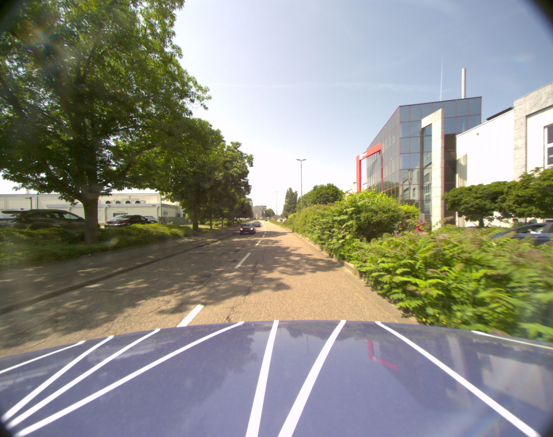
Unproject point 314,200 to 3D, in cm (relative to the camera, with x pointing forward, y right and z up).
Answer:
(5816, 1127, 517)

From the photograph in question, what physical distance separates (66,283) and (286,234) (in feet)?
57.5

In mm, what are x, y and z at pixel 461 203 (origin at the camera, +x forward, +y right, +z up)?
(18553, 17325, 1357)

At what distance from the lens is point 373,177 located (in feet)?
137

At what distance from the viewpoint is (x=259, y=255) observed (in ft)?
31.4

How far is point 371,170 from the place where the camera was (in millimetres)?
43412

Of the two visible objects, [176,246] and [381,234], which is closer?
[381,234]

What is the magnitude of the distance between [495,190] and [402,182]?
1175 centimetres

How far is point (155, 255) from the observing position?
952 centimetres

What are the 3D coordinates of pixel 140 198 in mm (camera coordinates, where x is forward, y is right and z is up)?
(43415, -29666, 4288)

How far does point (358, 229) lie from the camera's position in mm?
6250

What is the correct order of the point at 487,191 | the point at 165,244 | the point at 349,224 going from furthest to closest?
the point at 487,191
the point at 165,244
the point at 349,224

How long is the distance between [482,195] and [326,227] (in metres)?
19.2

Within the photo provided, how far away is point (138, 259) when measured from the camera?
8635 mm

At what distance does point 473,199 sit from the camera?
17910mm

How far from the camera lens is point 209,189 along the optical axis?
23153 millimetres

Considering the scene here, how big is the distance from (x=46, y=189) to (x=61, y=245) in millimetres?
2642

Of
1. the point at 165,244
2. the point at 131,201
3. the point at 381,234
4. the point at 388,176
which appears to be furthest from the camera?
the point at 131,201

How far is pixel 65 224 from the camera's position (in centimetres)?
1109

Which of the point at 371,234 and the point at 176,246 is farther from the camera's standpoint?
the point at 176,246

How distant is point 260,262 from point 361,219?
4113mm

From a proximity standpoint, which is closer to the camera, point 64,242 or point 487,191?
point 64,242

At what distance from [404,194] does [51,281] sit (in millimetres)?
36958
